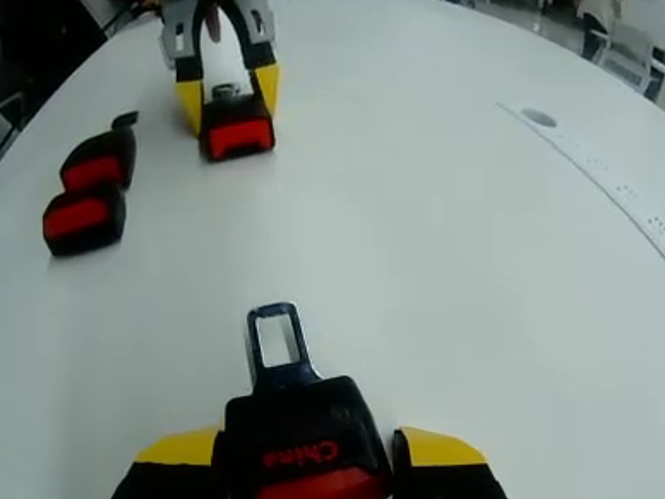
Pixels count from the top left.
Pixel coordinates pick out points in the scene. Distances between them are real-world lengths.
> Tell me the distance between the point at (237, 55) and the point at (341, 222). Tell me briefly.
Looks like 40.1 centimetres.
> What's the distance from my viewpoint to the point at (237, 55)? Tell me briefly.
Roughly 46.8 centimetres from the viewpoint.
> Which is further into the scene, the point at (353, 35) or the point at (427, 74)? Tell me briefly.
I think the point at (353, 35).
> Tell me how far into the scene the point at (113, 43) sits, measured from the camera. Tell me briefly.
The point at (113, 43) sits about 72.4 centimetres away.
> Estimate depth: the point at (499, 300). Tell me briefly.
17.2 centimetres.
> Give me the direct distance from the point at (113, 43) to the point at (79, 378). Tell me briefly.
The distance is about 97.0 centimetres.
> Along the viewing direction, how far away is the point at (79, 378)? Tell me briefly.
13.0 centimetres.
